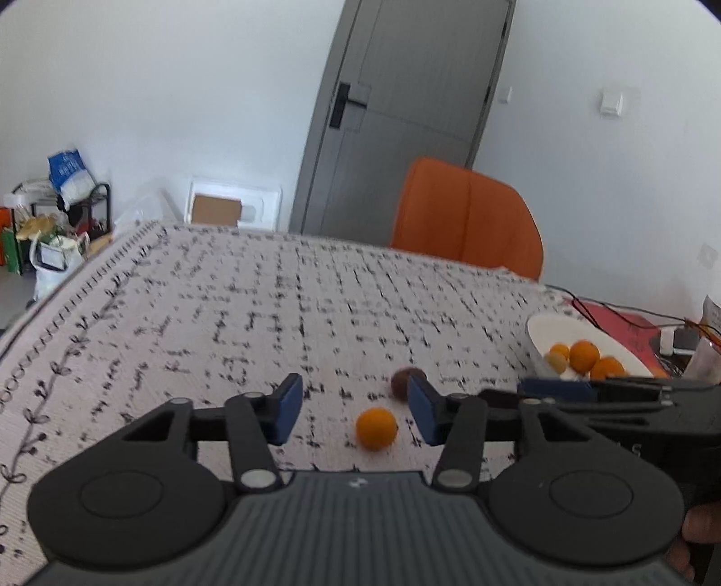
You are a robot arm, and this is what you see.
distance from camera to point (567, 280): 102.9 centimeters
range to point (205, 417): 8.6 centimeters
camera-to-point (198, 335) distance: 22.7 centimeters
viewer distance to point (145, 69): 108.0 centimeters
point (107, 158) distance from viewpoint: 124.7 centimeters
